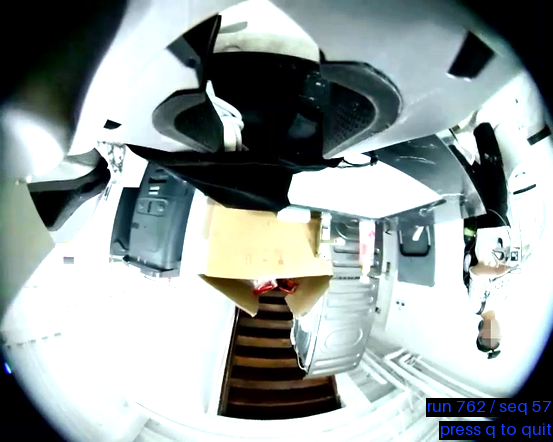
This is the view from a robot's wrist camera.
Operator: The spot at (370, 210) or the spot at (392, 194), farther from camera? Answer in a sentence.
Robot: Checking the spot at (370, 210) against the spot at (392, 194), the farther from the camera turns out to be the spot at (370, 210).
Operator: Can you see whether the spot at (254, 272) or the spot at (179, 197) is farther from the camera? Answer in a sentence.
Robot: Of the spot at (254, 272) and the spot at (179, 197), the one sitting further away is the spot at (179, 197).
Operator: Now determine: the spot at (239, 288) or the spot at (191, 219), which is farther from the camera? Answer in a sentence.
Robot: When the spot at (239, 288) and the spot at (191, 219) are compared by camera distance, the farther is the spot at (191, 219).
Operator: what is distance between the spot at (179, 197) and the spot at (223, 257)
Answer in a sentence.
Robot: The spot at (179, 197) and the spot at (223, 257) are 68.4 cm apart.
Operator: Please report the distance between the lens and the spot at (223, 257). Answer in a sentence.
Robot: Relative to the camera, the spot at (223, 257) sits at a depth of 46.0 cm.
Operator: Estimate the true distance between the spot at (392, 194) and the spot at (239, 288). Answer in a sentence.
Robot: A straight line from the spot at (392, 194) to the spot at (239, 288) would be 67.4 cm long.
